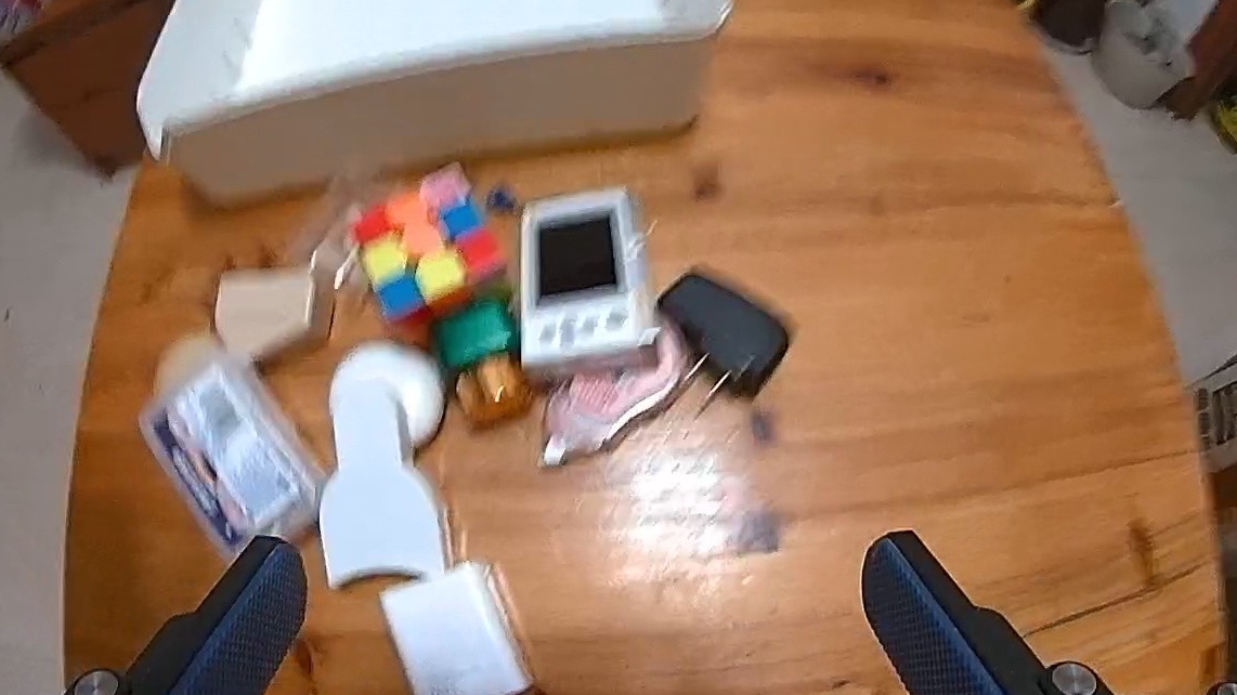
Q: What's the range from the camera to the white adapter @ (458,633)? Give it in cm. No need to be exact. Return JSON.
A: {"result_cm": 24}
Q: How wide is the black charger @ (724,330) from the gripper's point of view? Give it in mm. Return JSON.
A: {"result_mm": 39}
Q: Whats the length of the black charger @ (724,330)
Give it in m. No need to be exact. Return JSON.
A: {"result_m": 0.06}
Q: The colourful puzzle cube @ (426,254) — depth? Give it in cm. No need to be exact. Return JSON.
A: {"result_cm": 27}
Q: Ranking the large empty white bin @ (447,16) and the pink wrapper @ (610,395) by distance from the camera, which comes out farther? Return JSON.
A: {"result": "large empty white bin"}
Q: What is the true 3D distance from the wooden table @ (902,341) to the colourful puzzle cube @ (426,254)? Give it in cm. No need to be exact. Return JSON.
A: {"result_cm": 22}
